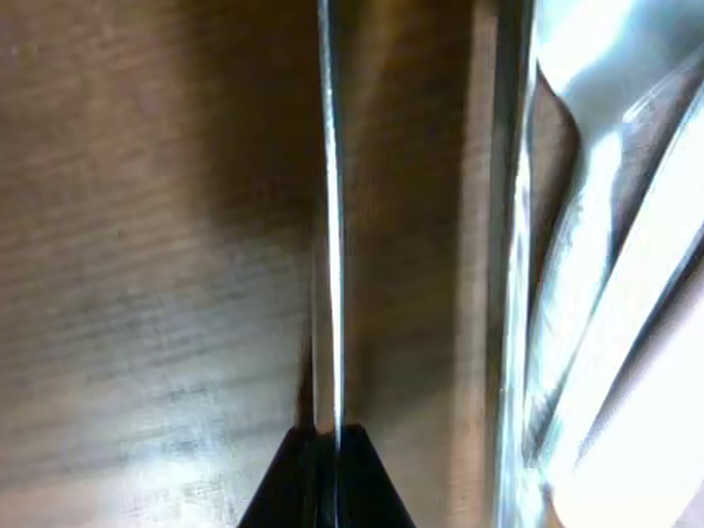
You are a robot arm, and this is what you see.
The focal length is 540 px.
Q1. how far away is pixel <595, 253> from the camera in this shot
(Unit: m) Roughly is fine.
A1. Maybe 0.09 m.

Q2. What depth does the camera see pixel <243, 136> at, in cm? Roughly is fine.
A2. Its depth is about 8 cm.

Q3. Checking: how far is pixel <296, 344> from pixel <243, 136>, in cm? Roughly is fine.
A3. Around 4 cm, point to point.

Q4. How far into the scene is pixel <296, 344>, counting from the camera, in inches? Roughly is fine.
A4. Looks like 4 in.

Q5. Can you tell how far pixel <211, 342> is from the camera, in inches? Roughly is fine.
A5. The camera is 4 in from pixel <211, 342>.

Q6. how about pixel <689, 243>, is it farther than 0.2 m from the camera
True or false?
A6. false

